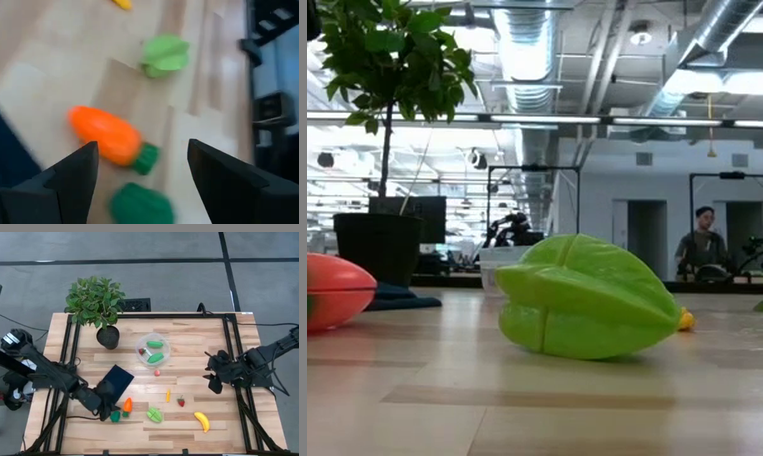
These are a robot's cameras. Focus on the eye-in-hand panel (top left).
How wide does the hand have to open to take the orange carrot located at 108,137?
a) 8 centimeters b) 17 centimeters c) 35 centimeters d) 4 centimeters
d)
How long does the orange carrot located at 108,137 measure from end to end?
a) 13 centimeters b) 9 centimeters
b)
How much distance separates the camera from the orange carrot located at 108,137?
a) 9 centimeters b) 17 centimeters c) 5 centimeters d) 3 centimeters
b)
